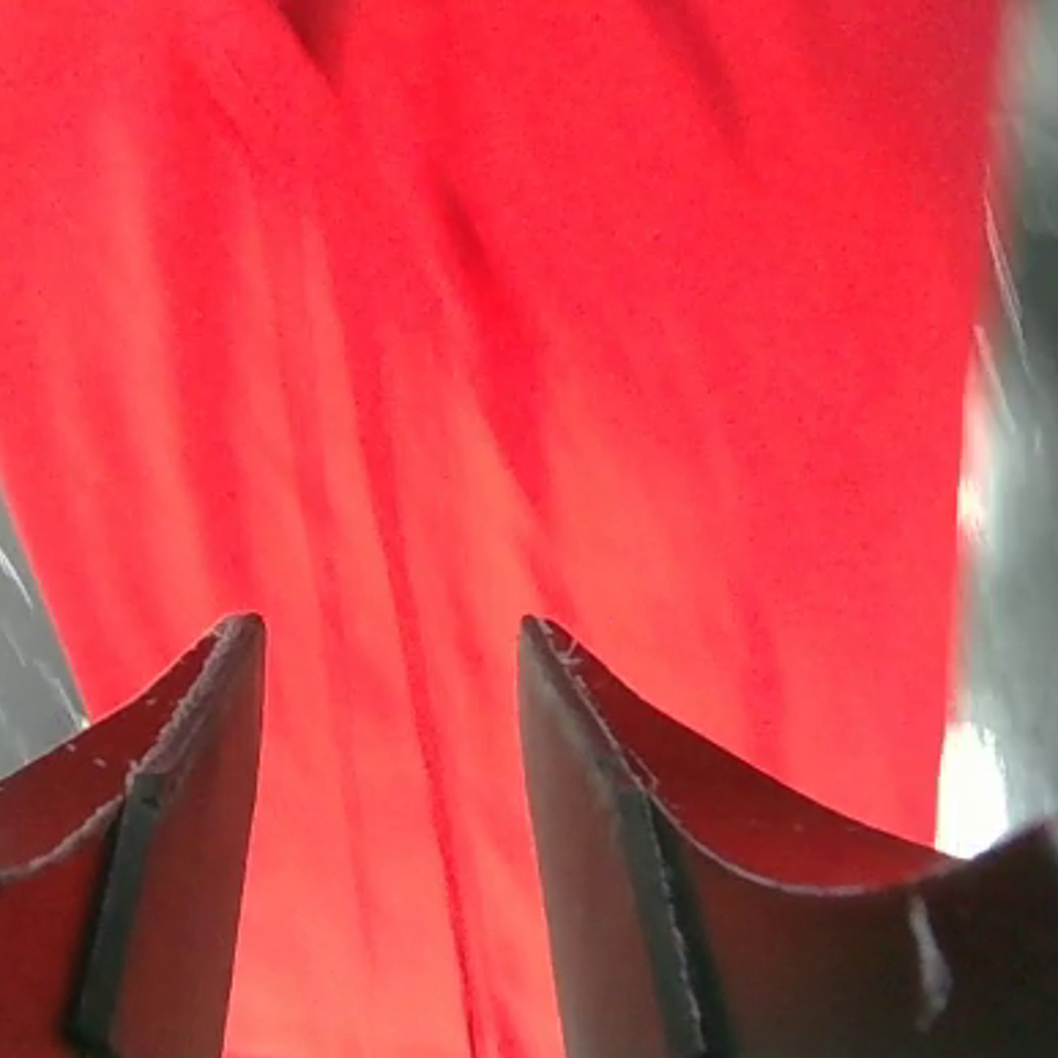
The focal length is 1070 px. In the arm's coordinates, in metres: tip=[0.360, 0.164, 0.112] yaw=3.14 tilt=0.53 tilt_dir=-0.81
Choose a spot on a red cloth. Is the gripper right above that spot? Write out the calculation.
Red cloth: pixel (457, 231)
Spot straight below the gripper: (562, 390)
Gap right in the image ≈ -0.024 m
Gap up in the image ≈ 0.032 m
Image right, in the arm's axes = (cos(yaw), sin(yaw)) = (cos(3.14), sin(3.14)) = (-1.000, 0.002)
Image up, in the arm's axes = (-sin(yaw), cos(yaw)) = (-0.002, -1.000)
Move = gap right · image right + gap up · image up = -0.024 · (-1.000, 0.002) + 0.032 · (-0.002, -1.000) = (0.024, -0.032) m
New position = tip + move = (0.360, 0.164) + (0.024, -0.032) = (0.384, 0.132) m
Distance to move = √(0.024² + (-0.032)²) = 0.040 m
Lined up (within 0.02 m)? 0.040 ≥ 0.02, so no
